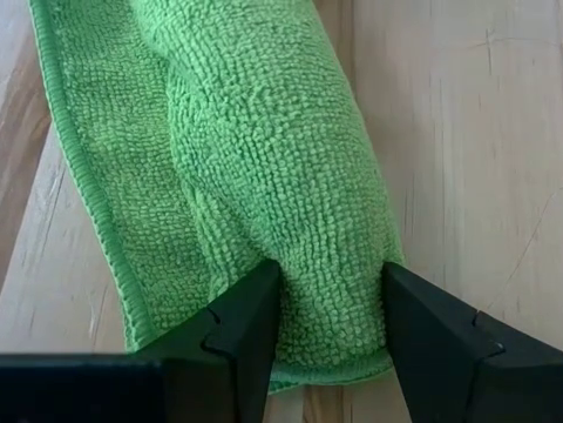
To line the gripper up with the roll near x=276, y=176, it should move 0.7 inches left and 1.2 inches up.
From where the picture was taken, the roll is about 4.0 inches away.
